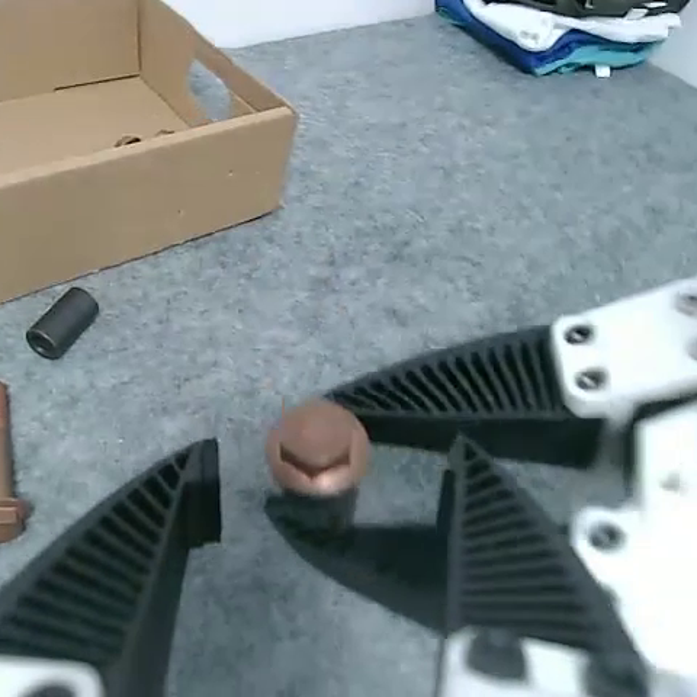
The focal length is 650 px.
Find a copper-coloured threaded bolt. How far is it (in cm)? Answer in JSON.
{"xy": [317, 446], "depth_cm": 12.4}
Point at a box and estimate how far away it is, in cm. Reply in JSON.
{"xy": [2, 100], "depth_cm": 44.2}
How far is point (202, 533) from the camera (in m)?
0.115
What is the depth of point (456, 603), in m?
0.091
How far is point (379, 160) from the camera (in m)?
0.456
